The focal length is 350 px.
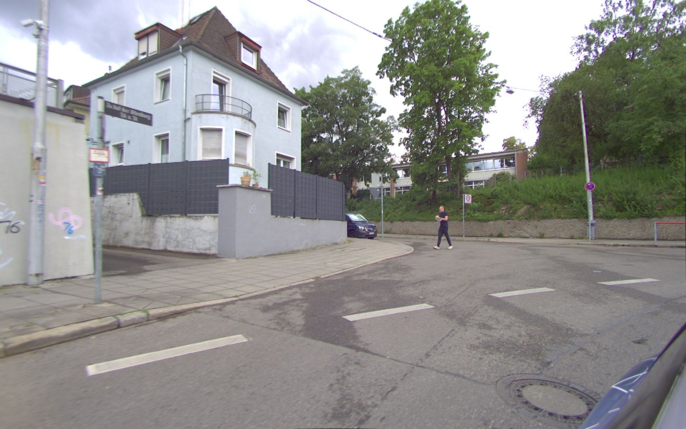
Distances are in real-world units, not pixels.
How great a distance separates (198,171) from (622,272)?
12.5 metres

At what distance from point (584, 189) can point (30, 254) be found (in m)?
26.4

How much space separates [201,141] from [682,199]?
2417cm

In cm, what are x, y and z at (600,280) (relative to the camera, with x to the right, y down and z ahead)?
(553, 143, 750)

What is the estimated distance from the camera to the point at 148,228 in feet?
40.9

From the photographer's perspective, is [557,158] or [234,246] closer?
[234,246]

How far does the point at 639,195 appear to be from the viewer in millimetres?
19543

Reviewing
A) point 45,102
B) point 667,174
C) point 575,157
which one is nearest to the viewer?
point 45,102

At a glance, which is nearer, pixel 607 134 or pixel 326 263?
pixel 326 263

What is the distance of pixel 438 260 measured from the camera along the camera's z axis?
11077 millimetres

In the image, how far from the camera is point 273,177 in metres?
13.0

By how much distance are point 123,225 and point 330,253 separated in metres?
7.59

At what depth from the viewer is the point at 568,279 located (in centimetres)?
760

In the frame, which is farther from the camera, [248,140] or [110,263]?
[248,140]

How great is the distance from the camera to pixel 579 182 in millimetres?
22803

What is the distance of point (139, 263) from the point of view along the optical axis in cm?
939

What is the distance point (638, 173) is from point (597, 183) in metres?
2.61

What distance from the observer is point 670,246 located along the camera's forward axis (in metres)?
14.8

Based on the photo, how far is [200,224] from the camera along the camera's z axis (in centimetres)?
1210

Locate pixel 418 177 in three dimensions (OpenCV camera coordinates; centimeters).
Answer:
(658, -260, 2924)

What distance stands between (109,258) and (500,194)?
24860mm

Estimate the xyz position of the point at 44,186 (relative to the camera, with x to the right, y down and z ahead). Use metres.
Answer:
(-6.03, -0.47, 7.28)

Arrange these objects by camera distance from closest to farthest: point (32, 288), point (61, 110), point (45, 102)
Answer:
point (32, 288) → point (45, 102) → point (61, 110)
